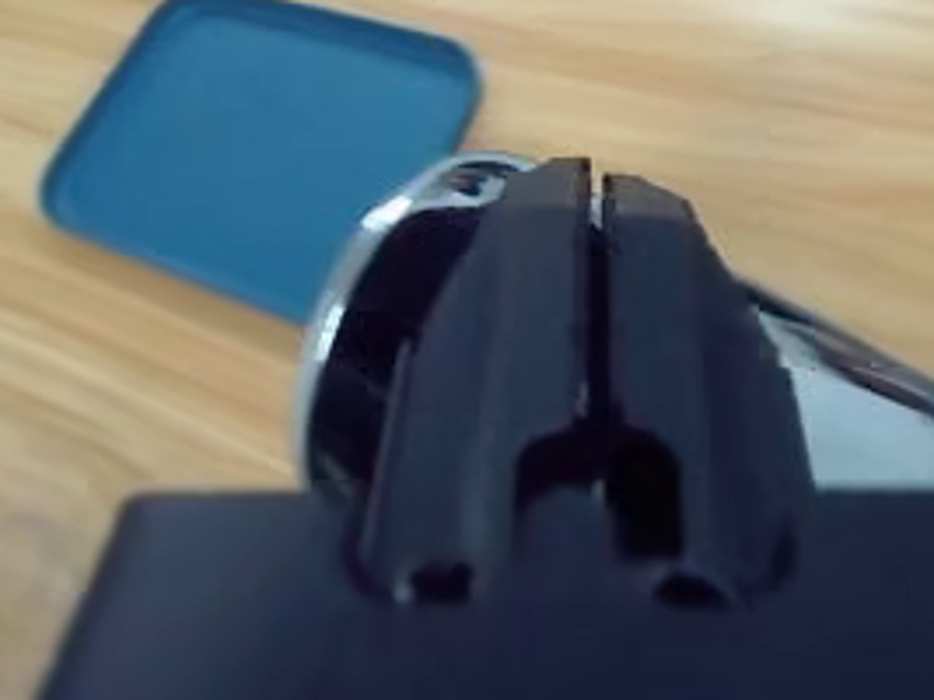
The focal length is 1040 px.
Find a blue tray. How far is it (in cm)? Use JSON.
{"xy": [250, 120], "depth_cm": 56.5}
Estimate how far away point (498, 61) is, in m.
0.534
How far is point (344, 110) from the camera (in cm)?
54.7
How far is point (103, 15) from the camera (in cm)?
64.4
